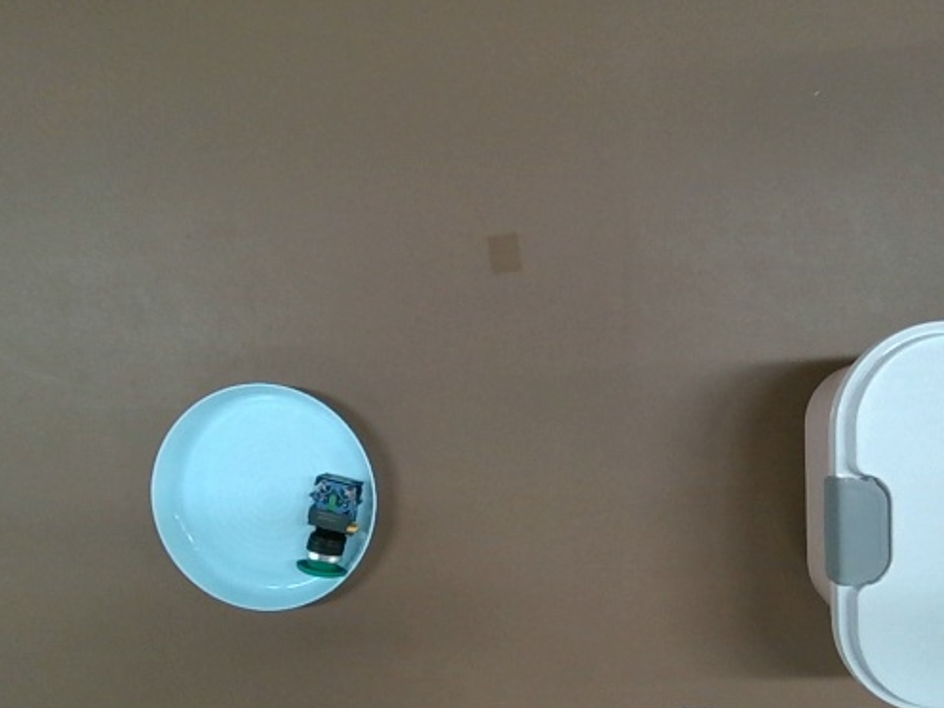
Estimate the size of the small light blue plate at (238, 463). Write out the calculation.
Physical size ~ 18.4 cm
Edge pixels: (263, 385), (263, 609)
Size in pixels = 609 - 385 = 224 px
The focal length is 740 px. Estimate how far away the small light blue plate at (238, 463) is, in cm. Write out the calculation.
Depth = focal length * physical size / size in pixels = 740 * 18.4 / 224 = 60.8 cm
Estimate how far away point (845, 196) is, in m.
0.562
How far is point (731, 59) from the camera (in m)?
0.557
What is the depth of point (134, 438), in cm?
61.0
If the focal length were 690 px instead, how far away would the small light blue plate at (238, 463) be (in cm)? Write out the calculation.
Depth = focal length * physical size / size in pixels = 690 * 18.4 / 224 = 56.7 cm
